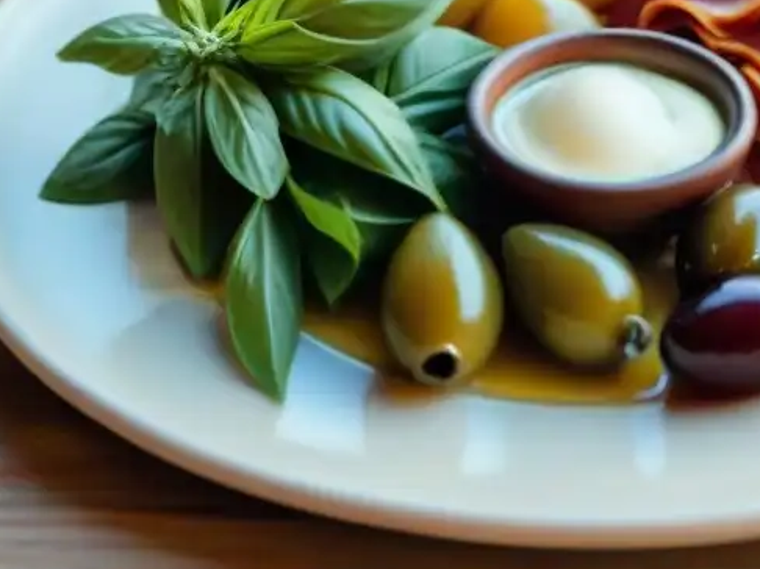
The estimated depth of the basil sprig from the camera is twenty-five inches.
The estimated depth of the small dark ceramic bowl seen at (616,197) from the camera is twenty-five inches.
The estimated depth of pixel (215,246) from the camera is twenty-five inches.
The estimated depth of pixel (437,358) from the camera is twenty-four inches.
The estimated depth of pixel (215,365) from the camera is twenty-four inches.
The estimated depth of pixel (258,302) from the camera is twenty-four inches.
The distance of the small dark ceramic bowl seen at (616,197) from the basil sprig seen at (277,119) is about three inches.
